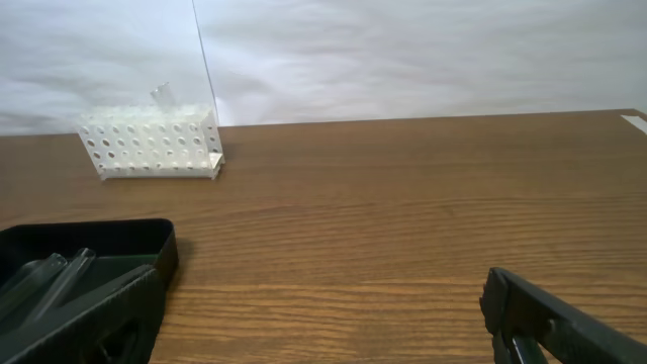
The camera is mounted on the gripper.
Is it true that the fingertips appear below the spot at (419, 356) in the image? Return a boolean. false
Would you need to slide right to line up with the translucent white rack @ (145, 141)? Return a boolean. false
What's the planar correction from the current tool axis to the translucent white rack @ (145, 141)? 24.9 centimeters to the left, 8.7 centimeters down
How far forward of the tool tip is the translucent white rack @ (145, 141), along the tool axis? 34.9 centimeters
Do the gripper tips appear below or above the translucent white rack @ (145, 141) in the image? below
